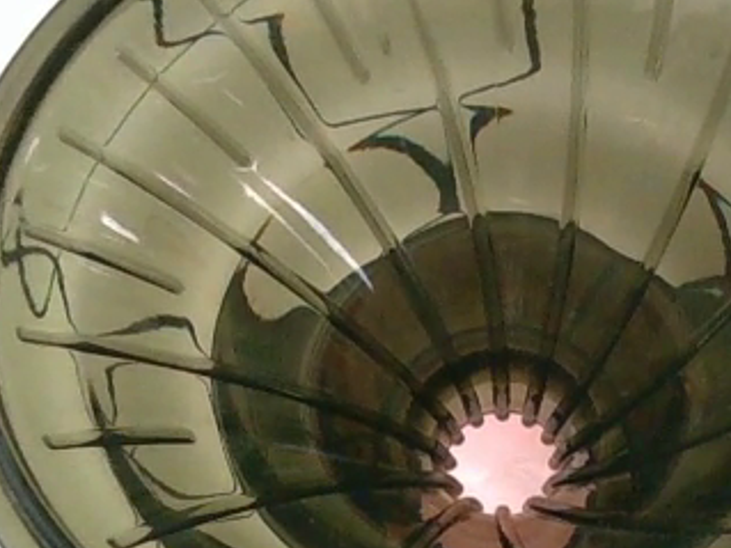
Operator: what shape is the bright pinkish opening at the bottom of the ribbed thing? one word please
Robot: round
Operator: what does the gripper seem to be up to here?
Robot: handling or looking into a ribbed, see-through dripper
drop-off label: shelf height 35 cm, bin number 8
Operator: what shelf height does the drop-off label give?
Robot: the shelf height is 35 cm.
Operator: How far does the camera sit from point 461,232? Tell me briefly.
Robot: About 14.6 centimeters from the camera.
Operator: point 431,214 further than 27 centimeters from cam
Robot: no
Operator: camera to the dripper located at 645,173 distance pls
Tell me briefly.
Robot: Roughly 13.0 centimeters.
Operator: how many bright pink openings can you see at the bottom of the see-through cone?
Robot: there is just one.
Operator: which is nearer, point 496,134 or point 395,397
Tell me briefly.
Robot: Point 496,134, by the look of it.
